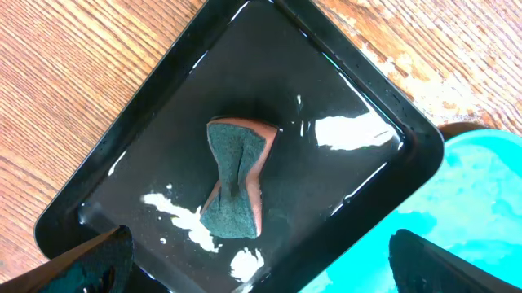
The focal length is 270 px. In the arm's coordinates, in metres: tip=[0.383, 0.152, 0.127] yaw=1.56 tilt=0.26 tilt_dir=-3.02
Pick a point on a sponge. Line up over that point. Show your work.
Sponge: pixel (235, 179)
Spot straight below the gripper: (265, 160)
Error right in the image ≈ -0.023 m
Error up in the image ≈ -0.012 m
Image right, in the arm's axes = (cos(yaw), sin(yaw)) = (cos(1.56), sin(1.56)) = (0.011, 1.000)
Image up, in the arm's axes = (-sin(yaw), cos(yaw)) = (-1.000, 0.011)
Move = error right × image right + error up × image up = -0.023 × (0.011, 1.000) + (-0.012) × (-1.000, 0.011) = (0.012, -0.023) m
New position = tip + move = (0.383, 0.152) + (0.012, -0.023) = (0.395, 0.129) m
Distance to move = √(0.012² + (-0.023)²) = 0.026 m
Lined up before moving (within 0.02 m)? 0.026 ≥ 0.02, so no
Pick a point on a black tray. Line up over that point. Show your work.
Black tray: pixel (164, 107)
Spot straight below the gripper: (265, 160)
Error right in the image ≈ -0.084 m
Error up in the image ≈ 0.040 m
Image right, in the arm's axes = (cos(yaw), sin(yaw)) = (cos(1.56), sin(1.56)) = (0.011, 1.000)
Image up, in the arm's axes = (-sin(yaw), cos(yaw)) = (-1.000, 0.011)
Move = error right × image right + error up × image up = -0.084 × (0.011, 1.000) + 0.040 × (-1.000, 0.011) = (-0.041, -0.084) m
New position = tip + move = (0.383, 0.152) + (-0.041, -0.084) = (0.342, 0.068) m
Distance to move = √((-0.041)² + (-0.084)²) = 0.093 m
Lined up before moving (within 0.02 m)? 0.093 ≥ 0.02, so no
